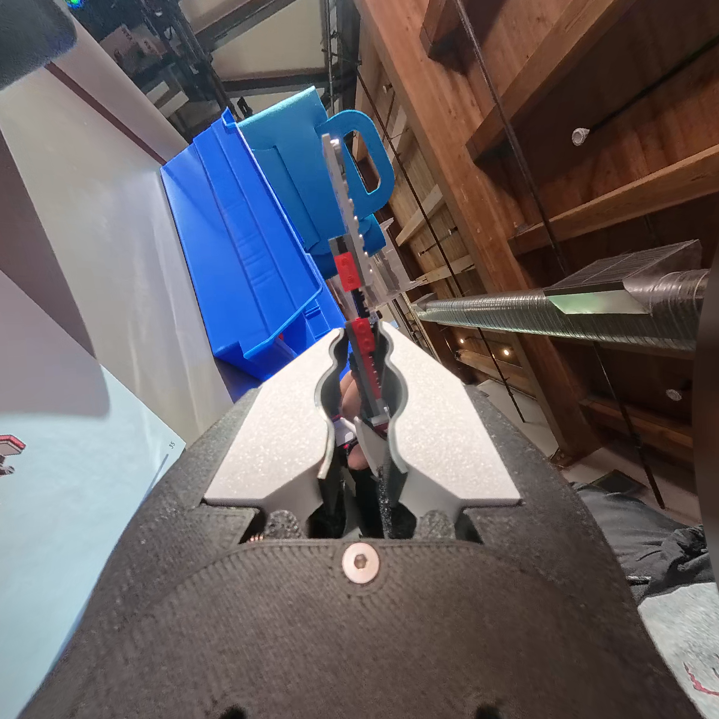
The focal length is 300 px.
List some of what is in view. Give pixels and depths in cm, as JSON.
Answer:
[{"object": "instruction booklet", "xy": [78, 506], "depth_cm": 9.8}, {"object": "blue plastic bin", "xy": [241, 252], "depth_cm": 25.9}, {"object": "loop handle", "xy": [383, 163], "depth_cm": 57.4}, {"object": "lego model", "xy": [346, 268], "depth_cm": 13.1}, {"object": "metal duct", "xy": [545, 311], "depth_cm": 271.5}]

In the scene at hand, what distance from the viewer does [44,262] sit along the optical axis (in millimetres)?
135

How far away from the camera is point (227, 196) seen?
28.9 cm

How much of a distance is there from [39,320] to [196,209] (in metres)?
0.23

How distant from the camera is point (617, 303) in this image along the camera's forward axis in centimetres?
186.7

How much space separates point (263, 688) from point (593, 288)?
8.062 ft

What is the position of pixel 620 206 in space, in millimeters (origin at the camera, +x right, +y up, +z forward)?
(1969, 1152, 2278)

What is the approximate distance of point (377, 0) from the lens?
3.29 metres

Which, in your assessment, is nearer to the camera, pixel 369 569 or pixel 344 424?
pixel 369 569

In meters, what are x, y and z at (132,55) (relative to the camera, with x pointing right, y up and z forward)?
(-2.153, 2.880, 2.855)

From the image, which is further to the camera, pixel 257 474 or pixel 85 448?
pixel 85 448

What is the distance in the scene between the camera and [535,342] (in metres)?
4.02

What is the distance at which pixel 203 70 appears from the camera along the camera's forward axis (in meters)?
2.79

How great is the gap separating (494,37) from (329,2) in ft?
9.12

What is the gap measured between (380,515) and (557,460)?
525.4 cm

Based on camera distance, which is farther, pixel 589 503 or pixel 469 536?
pixel 589 503

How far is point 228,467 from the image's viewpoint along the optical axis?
0.07 metres

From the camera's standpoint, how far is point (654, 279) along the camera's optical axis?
1.68 m
